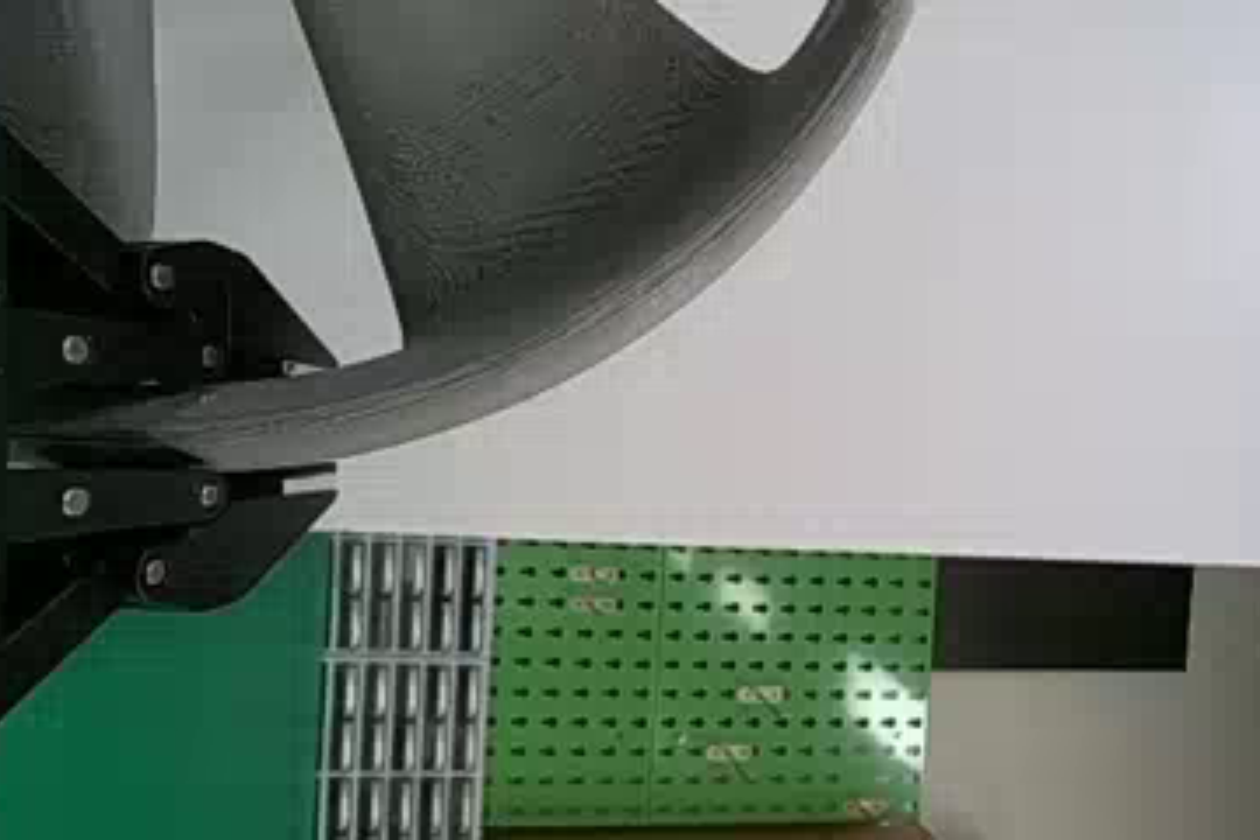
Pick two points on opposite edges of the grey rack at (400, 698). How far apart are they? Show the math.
Real size ≈ 21.9 cm
Opposite edges: (325, 685), (486, 693)
Apparent size = √((486 - 325)² + (693 - 685)²) = 161 px
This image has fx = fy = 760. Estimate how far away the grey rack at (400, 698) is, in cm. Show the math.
Distance from the camera = focal length × real size / apparent size = 760 × 21.9 / 161 = 103.4 cm
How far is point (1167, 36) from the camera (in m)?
0.427
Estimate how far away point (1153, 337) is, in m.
0.424
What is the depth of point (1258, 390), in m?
0.432
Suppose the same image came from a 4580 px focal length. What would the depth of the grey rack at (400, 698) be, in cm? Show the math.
Distance from the camera = focal length × real size / apparent size = 4580 × 21.9 / 161 = 623.0 cm
